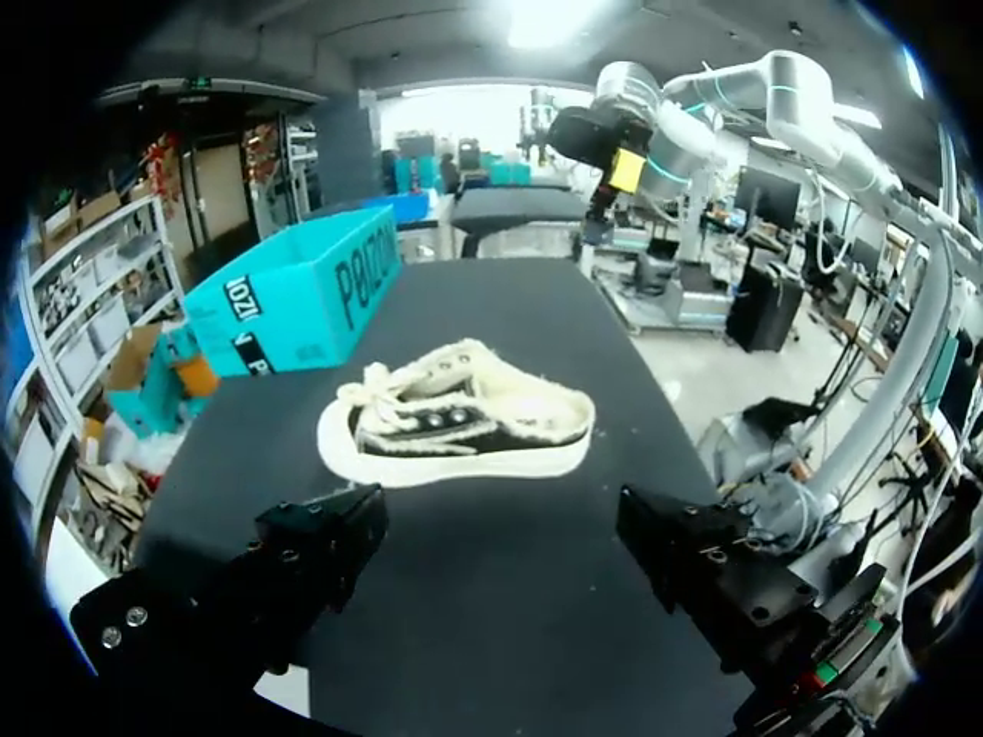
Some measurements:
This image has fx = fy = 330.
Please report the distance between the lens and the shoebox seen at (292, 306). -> about 35 cm
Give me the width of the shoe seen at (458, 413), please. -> about 12 cm
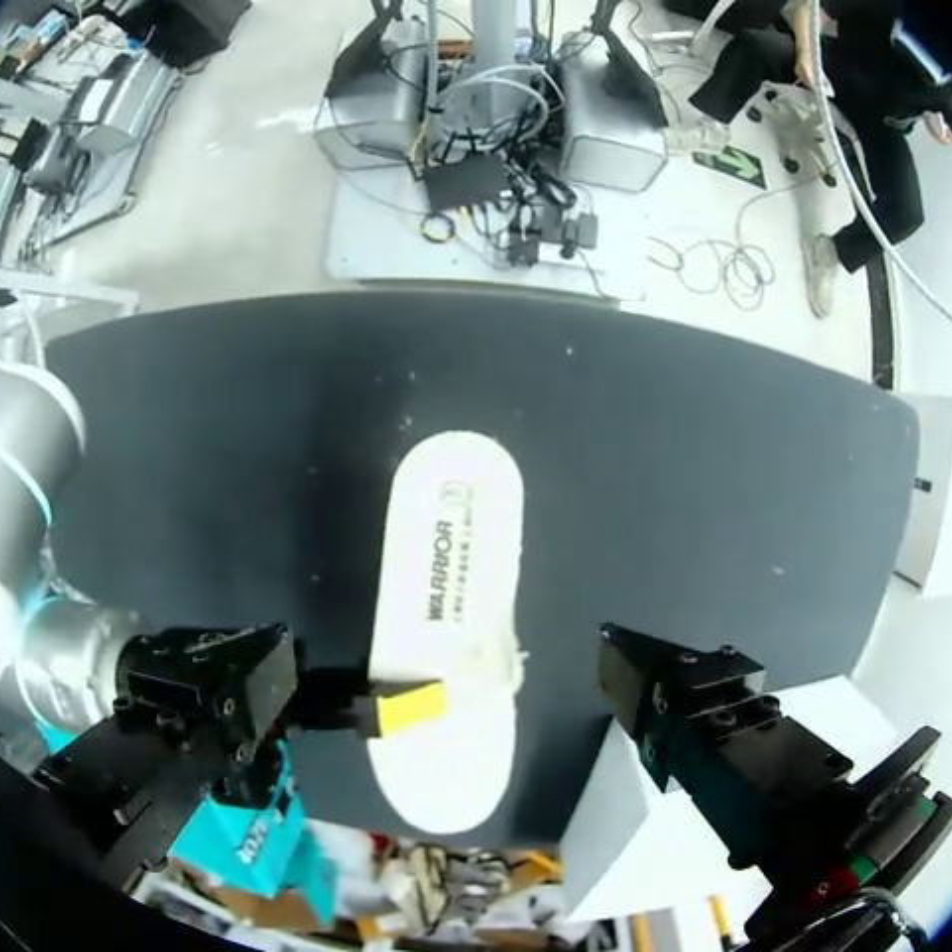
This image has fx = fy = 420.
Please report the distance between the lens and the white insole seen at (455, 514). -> about 20 cm
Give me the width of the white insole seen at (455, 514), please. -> about 7 cm
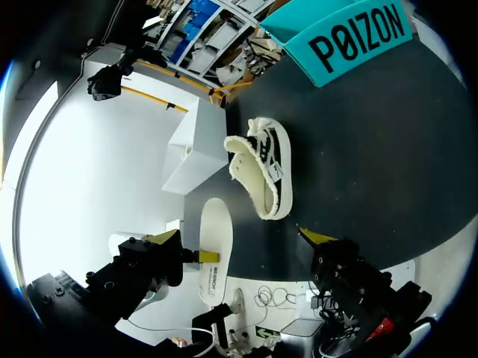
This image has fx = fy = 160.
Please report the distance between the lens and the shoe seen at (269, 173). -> about 31 cm
